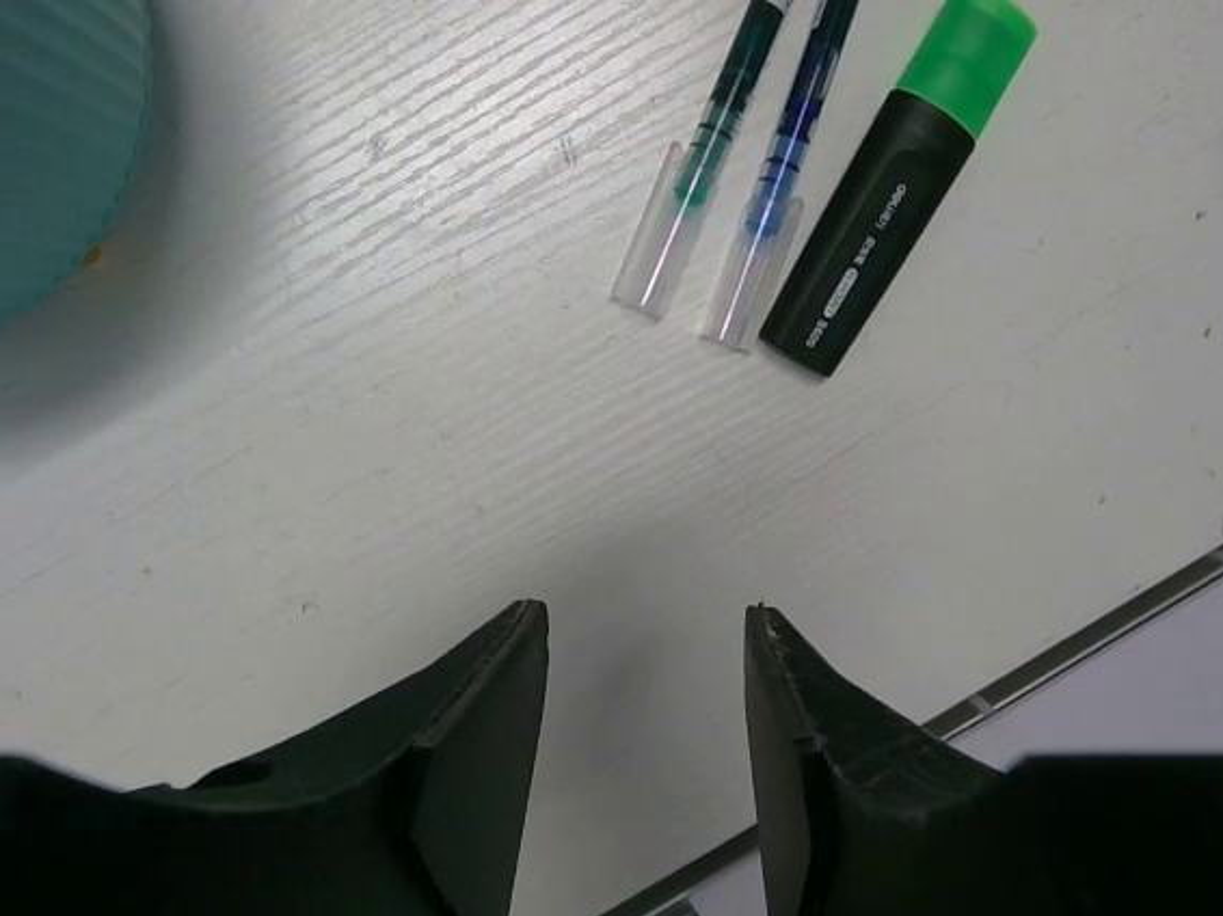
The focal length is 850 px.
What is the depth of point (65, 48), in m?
0.147
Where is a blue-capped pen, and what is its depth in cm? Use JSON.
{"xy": [772, 210], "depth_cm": 22.7}
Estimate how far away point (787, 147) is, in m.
0.223
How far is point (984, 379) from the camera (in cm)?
25.2
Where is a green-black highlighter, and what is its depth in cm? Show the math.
Location: (921, 139)
Edge pixels: (859, 156), (939, 202)
Span in pixels = √((939 − 859)² + (202 − 156)²) = 92 px
Actual span ≈ 2.5 cm
Depth = focal length × actual span / span in pixels = 850 × 2.5 / 92 = 23.1 cm
